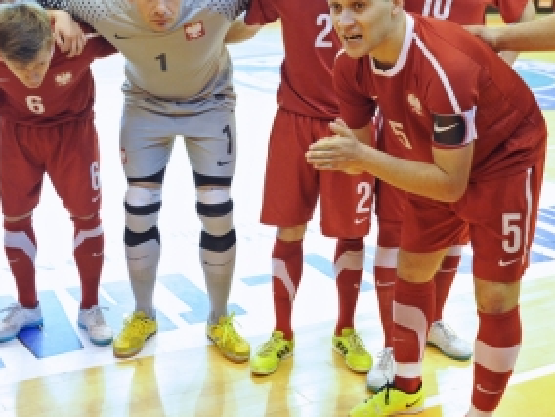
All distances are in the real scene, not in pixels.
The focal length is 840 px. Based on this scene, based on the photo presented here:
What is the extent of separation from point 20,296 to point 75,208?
2.05 ft

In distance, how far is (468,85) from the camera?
3.06m

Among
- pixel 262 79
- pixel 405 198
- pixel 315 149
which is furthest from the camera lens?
pixel 262 79

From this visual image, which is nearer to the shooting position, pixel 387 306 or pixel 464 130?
pixel 464 130

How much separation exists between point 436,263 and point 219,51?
1.65m

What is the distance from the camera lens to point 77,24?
410 centimetres

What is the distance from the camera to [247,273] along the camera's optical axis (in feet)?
18.3

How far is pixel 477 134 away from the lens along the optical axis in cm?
323

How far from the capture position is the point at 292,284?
14.6ft

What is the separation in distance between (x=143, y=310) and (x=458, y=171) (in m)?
2.22

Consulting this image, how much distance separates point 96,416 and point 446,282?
191cm

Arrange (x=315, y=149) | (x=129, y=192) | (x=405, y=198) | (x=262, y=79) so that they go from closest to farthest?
(x=315, y=149)
(x=405, y=198)
(x=129, y=192)
(x=262, y=79)

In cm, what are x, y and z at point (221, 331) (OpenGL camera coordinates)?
(-30, -67, -455)

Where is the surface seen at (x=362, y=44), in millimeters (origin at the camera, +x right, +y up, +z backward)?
(317, 615, -3127)

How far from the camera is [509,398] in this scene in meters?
4.14

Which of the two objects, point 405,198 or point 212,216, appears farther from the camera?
point 212,216

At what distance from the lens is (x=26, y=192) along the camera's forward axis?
4.52 m

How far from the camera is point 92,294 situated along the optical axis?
4.73 metres

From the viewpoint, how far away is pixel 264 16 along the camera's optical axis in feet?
14.1

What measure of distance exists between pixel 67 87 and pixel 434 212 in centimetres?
202

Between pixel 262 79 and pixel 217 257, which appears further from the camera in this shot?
pixel 262 79

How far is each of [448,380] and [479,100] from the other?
1.69m

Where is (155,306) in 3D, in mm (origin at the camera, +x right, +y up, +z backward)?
(-739, -589, -5039)
